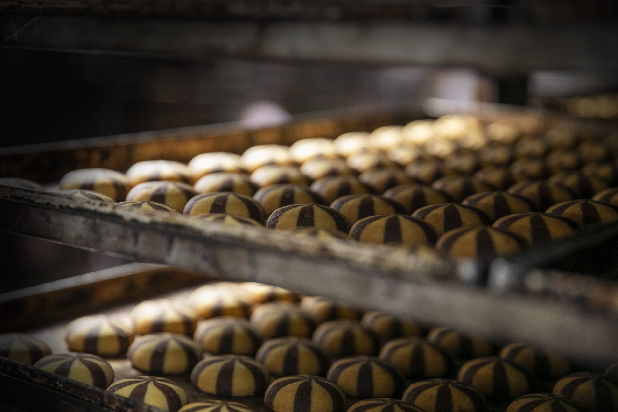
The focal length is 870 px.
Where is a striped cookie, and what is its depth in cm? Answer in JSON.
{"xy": [79, 368], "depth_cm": 63.3}
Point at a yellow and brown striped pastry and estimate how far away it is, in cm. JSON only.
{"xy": [480, 243], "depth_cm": 49.2}
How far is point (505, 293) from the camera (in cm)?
41.5
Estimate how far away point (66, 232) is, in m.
0.54
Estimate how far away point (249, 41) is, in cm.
61.6
